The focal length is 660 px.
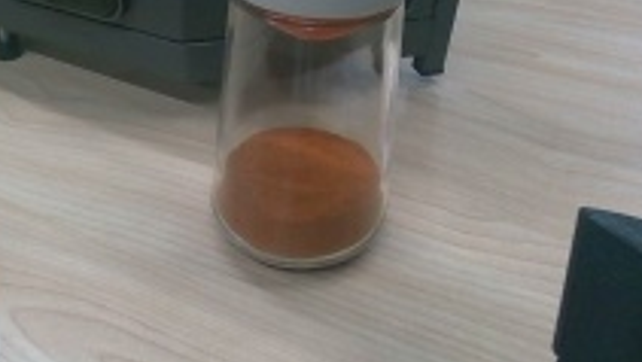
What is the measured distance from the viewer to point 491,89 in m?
0.32

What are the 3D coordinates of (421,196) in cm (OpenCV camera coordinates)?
(3.5, 0.6, 25.1)

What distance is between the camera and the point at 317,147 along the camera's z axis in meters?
0.18

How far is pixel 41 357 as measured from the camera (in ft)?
0.58

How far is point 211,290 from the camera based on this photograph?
20.5 cm

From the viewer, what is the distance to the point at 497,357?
19.7cm

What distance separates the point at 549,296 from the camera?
0.22m

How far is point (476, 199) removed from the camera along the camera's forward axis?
0.826 feet

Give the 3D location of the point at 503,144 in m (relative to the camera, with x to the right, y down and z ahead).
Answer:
(0.072, -0.015, 0.281)

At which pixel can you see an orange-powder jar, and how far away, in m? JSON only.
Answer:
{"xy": [308, 132], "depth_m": 0.181}

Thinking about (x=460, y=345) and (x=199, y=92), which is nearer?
(x=460, y=345)

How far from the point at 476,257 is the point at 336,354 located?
0.06 metres

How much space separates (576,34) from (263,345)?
258 millimetres

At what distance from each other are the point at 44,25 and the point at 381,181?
0.18 m

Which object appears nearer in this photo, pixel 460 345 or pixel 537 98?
pixel 460 345

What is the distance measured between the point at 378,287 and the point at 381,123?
0.05 m

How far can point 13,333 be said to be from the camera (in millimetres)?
183
